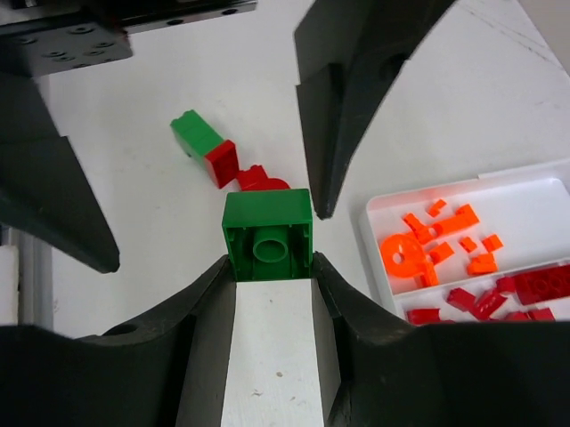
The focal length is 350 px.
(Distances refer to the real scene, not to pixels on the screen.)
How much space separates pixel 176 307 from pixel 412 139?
16.37 inches

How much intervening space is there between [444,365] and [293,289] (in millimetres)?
342

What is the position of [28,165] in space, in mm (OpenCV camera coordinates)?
(-78, -15, 105)

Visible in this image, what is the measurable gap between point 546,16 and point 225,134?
492 mm

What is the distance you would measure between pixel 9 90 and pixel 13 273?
1.098 ft

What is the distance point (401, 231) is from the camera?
391mm

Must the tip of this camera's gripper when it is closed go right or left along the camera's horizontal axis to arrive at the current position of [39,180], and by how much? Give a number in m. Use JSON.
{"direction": "left", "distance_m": 0.072}

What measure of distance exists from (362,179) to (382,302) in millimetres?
144

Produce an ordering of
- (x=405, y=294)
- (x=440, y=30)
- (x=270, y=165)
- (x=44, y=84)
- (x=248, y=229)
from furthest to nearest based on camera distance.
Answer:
(x=440, y=30) → (x=44, y=84) → (x=270, y=165) → (x=405, y=294) → (x=248, y=229)

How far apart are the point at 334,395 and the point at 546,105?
1.805ft

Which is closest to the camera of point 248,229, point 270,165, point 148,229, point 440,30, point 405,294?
point 248,229

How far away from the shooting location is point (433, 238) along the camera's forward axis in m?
0.38

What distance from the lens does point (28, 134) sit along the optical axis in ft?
0.36

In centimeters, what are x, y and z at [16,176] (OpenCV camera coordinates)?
(-7.6, -1.1, 9.8)

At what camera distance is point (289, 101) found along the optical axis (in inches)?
17.93

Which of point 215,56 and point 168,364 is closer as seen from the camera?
point 168,364

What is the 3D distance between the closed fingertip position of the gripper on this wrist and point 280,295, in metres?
0.23

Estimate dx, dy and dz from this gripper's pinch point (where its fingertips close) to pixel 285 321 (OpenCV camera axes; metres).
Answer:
(0.004, 0.088, 0.207)

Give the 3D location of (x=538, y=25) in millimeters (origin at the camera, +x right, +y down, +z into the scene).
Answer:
(374, -284, 518)

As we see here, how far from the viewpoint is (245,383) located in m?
0.33

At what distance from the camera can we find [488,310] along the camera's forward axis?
351mm

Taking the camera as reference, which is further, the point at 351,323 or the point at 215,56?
the point at 215,56

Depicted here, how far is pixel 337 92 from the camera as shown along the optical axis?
104mm

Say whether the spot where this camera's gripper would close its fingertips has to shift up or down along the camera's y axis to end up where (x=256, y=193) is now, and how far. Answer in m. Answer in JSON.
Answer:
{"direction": "up", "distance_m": 0.028}

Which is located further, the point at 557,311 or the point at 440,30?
the point at 440,30

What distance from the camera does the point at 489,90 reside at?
475 mm

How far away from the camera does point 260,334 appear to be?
35.0 cm
